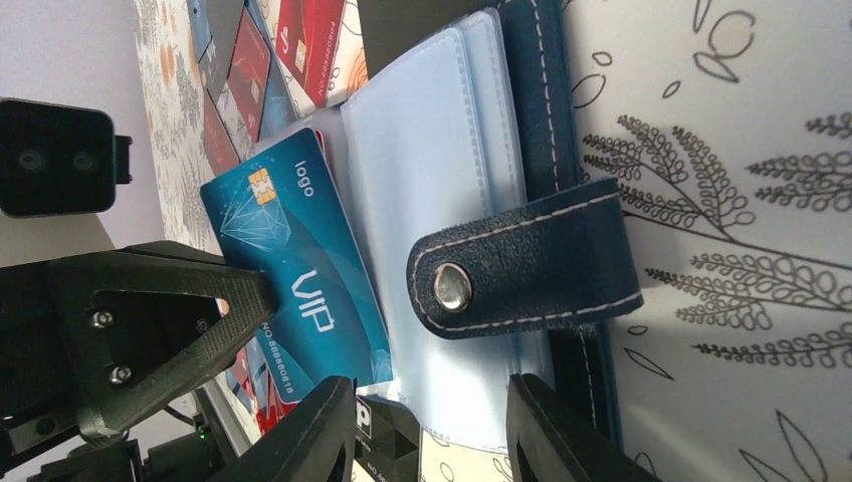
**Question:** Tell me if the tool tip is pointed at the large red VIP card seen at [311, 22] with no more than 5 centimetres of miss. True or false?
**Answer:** False

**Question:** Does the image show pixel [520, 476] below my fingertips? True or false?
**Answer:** True

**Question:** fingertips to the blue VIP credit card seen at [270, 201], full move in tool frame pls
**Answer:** Left 5.7 centimetres, up 2.3 centimetres and forward 6.4 centimetres

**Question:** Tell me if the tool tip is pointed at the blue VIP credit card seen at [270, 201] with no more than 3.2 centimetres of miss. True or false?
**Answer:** False

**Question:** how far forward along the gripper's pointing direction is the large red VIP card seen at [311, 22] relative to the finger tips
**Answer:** ~10.7 centimetres

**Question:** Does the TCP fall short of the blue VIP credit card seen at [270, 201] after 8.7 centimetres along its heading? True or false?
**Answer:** False

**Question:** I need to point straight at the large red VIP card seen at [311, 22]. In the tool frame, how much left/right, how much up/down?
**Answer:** Left 4.8 centimetres and up 7.8 centimetres

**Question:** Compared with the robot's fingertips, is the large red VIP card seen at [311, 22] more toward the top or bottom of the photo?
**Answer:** Top

